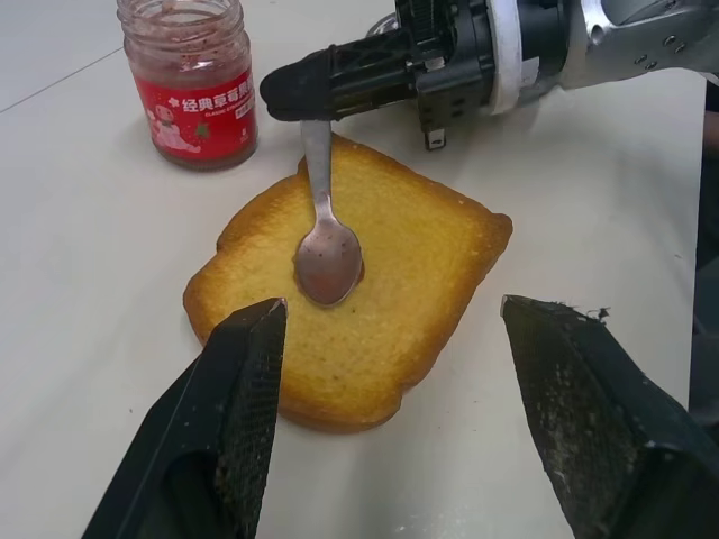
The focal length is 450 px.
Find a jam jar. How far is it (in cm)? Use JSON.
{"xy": [185, 45], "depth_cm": 18.6}
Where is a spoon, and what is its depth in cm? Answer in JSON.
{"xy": [328, 261], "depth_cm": 18.2}
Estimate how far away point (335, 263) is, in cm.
18.1
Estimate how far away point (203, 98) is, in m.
0.203
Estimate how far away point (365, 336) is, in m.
0.173
